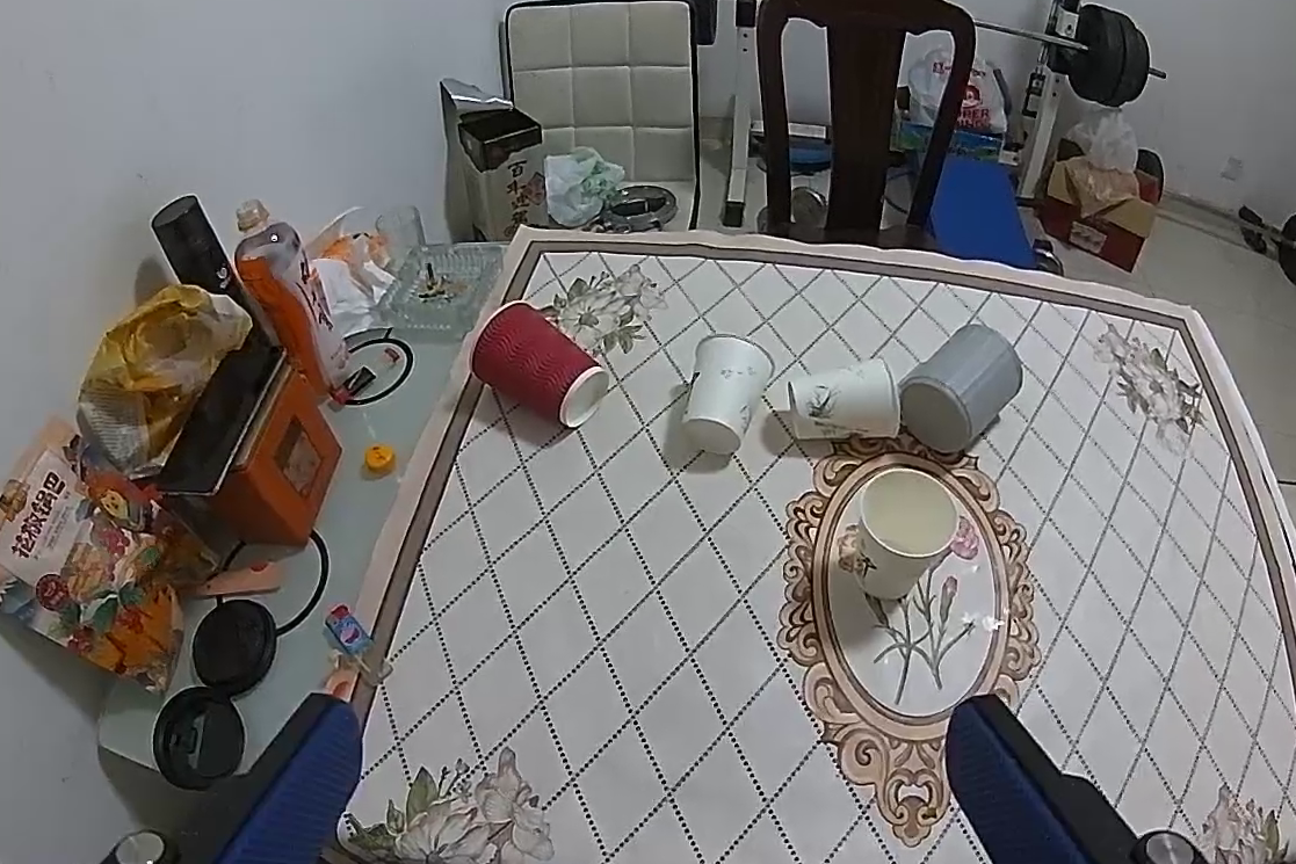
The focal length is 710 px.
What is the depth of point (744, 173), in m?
2.263
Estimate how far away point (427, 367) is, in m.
0.746
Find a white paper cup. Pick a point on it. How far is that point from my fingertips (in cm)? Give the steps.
Where the fingertips would meet: at (647, 672), depth ≈ 13.1 cm
White paper cup: at (730, 367), depth ≈ 62.7 cm
Forward = object depth - fingertip depth = 62.7 - 13.1 = 49.6 cm
Right of the fingertips ≈ 7.3 cm
Down from the fingertips ≈ -14.2 cm
Total distance = √(forward² + right² + down²) = √(49.6² + 7.3² + (-14.2)²) = 52.1 cm
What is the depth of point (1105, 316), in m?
0.752
